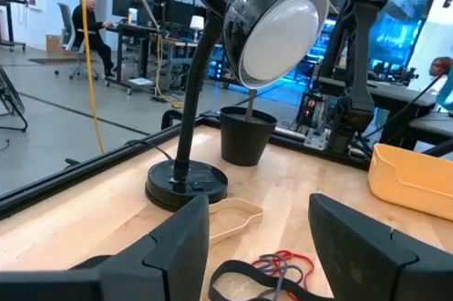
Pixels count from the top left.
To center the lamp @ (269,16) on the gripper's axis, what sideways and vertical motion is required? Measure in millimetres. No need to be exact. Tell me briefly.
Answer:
The gripper should go 27 mm right and 81 mm up.
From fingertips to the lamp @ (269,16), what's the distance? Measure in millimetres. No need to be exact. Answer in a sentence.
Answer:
From the fingertips, the distance to the lamp @ (269,16) comes to 230 mm.
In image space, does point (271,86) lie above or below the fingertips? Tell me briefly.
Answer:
In the camera image, point (271,86) is above the fingertips.
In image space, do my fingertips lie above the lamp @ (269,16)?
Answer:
No.
